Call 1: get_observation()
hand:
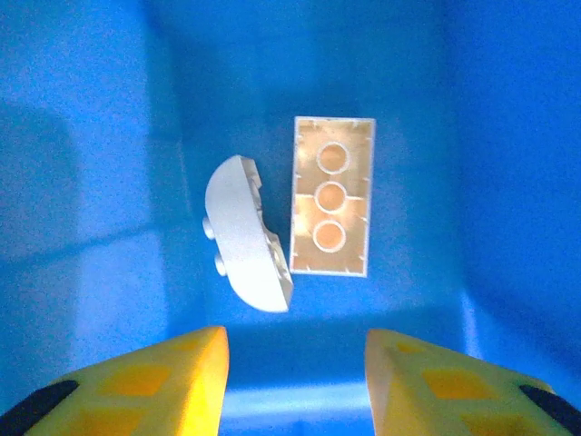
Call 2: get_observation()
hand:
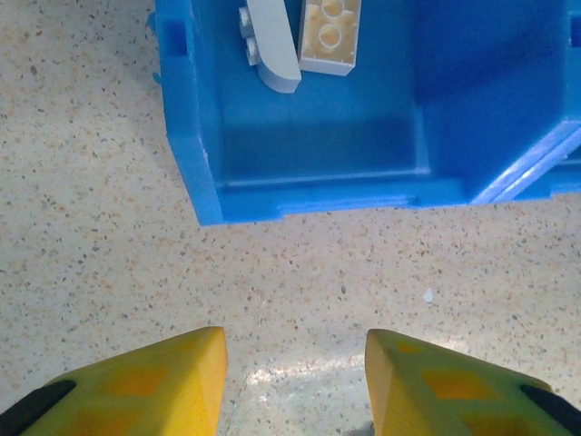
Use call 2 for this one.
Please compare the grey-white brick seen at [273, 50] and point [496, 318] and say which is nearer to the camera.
grey-white brick seen at [273, 50]
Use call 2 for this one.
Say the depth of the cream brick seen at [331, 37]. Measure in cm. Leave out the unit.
19.9
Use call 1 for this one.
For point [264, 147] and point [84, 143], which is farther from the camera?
point [264, 147]
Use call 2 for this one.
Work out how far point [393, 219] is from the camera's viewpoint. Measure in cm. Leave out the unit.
24.2
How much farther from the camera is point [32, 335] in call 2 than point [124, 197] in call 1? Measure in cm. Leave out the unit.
9.6
